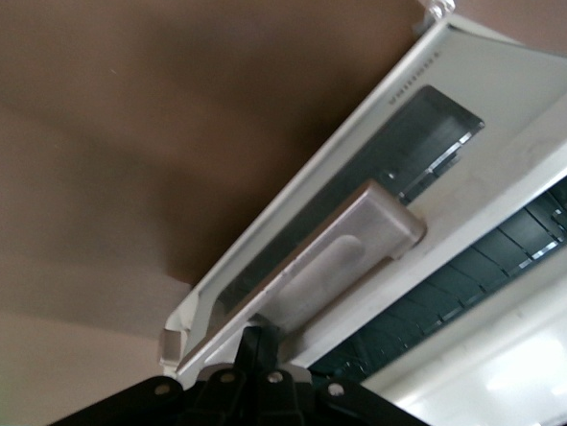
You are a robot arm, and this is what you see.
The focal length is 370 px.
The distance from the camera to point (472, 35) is 218 millimeters.
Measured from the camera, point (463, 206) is 145 millimeters away.
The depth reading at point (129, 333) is 421 millimeters.
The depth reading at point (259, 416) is 84 millimeters.
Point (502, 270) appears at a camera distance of 175 millimeters.
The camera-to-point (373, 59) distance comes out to 268 millimeters.
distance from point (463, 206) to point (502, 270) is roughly 55 millimeters
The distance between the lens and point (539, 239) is 167 millimeters.
